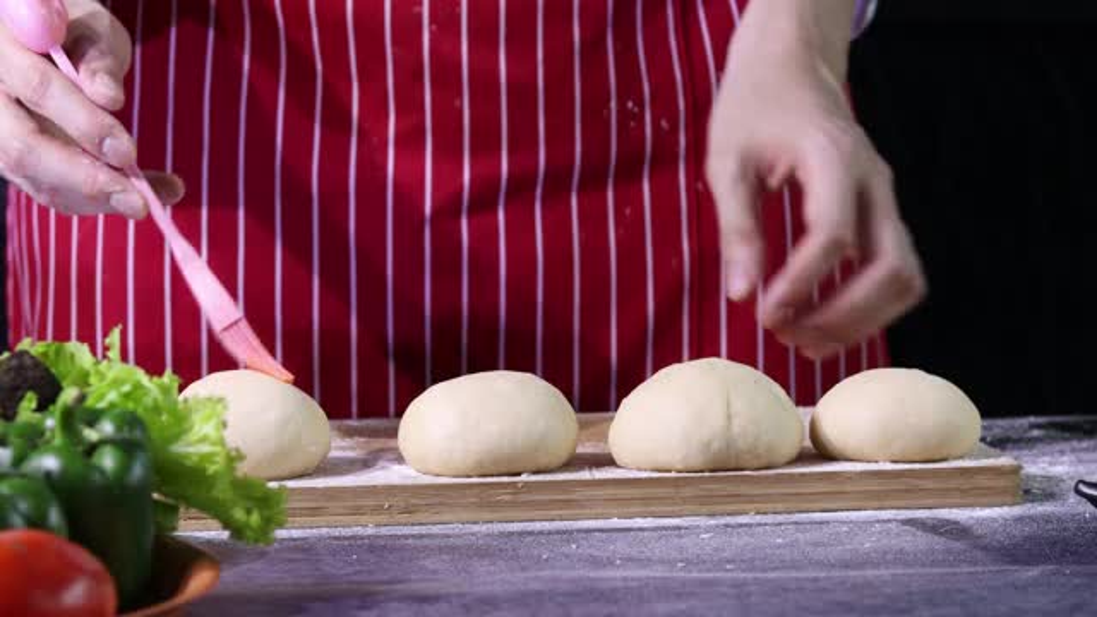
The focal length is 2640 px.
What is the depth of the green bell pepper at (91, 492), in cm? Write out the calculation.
Edges: (15, 436), (140, 595)
True size ≈ 7.0 cm
Size in the image = √((140 − 15)² + (595 − 436)²) = 202 px
Distance = focal length × true size / size in the image = 2640 × 7.0 / 202 = 91.5 cm
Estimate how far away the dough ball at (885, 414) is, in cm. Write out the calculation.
Edges: (809, 418), (981, 418)
True size ≈ 7.8 cm
Size in the image = 981 − 809 = 172 px
Distance = focal length × true size / size in the image = 2640 × 7.8 / 172 = 119.7 cm
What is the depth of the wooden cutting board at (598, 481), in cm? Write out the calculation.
Edges: (285, 481), (1020, 465)
True size ≈ 31.9 cm
Size in the image = √((1020 − 285)² + (481 − 465)²) = 735 px
Distance = focal length × true size / size in the image = 2640 × 31.9 / 735 = 114.6 cm
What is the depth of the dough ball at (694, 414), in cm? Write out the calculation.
Edges: (606, 437), (806, 429)
True size ≈ 8.9 cm
Size in the image = √((806 − 606)² + (437 − 429)²) = 200 px
Distance = focal length × true size / size in the image = 2640 × 8.9 / 200 = 117.5 cm
